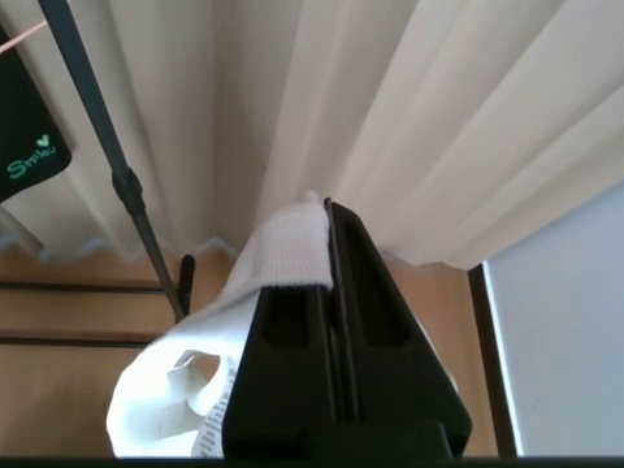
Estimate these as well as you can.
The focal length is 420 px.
<question>Give the depth of the spot at pixel <172, 247> relative to the camera. Answer in a sentence.</question>
<answer>It's 1.29m away.</answer>
<question>Which is at less depth: the spot at pixel <597, 272> or the spot at pixel <241, 233>? Answer in a sentence.</question>
<answer>That's the spot at pixel <597, 272>.</answer>
<question>How do the spot at pixel <488, 342> and the spot at pixel <523, 47> compare, which is closer to the camera? Tell me briefly.</question>
<answer>Closer: the spot at pixel <523, 47></answer>
